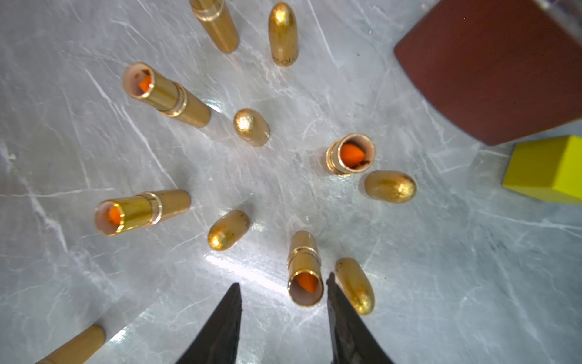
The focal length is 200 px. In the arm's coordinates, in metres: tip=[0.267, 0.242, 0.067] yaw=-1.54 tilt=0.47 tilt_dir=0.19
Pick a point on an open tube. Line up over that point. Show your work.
Open tube: at (305, 267)
Going straight down, the gripper lands at: (286, 294)
Gap right in the image ~ 0.008 m
Gap up in the image ~ 0.012 m
Image right, in the arm's axes = (cos(yaw), sin(yaw)) = (cos(-1.54), sin(-1.54)) = (0.031, -1.000)
Image up, in the arm's axes = (-sin(yaw), cos(yaw)) = (1.000, 0.031)
Move = gap right * image right + gap up * image up = 0.008 * (0.031, -1.000) + 0.012 * (1.000, 0.031) = (0.012, -0.008) m
Goal = tip + move = (0.267, 0.242) + (0.012, -0.008) = (0.279, 0.234) m
Distance to move = sqrt(0.012**2 + (-0.008)**2) = 0.014 m
Lined up before moving (within 0.02 m)? 0.014 < 0.02, so yes
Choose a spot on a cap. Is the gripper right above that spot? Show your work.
Cap: at (354, 285)
Going straight down, the gripper lands at: (286, 294)
Gap right in the image ~ 0.037 m
Gap up in the image ~ -0.007 m, ignoring height (the point only appears above the landing spot because of the viewpoint)
Image right, in the arm's axes = (cos(yaw), sin(yaw)) = (cos(-1.54), sin(-1.54)) = (0.031, -1.000)
Image up, in the arm's axes = (-sin(yaw), cos(yaw)) = (1.000, 0.031)
Move = gap right * image right + gap up * image up = 0.037 * (0.031, -1.000) + (-0.007) * (1.000, 0.031) = (-0.006, -0.037) m
Goal = tip + move = (0.267, 0.242) + (-0.006, -0.037) = (0.261, 0.205) m
Distance to move = sqrt((-0.006)**2 + (-0.037)**2) = 0.037 m
Lined up (within 0.02 m)? 0.037 >= 0.02, so no
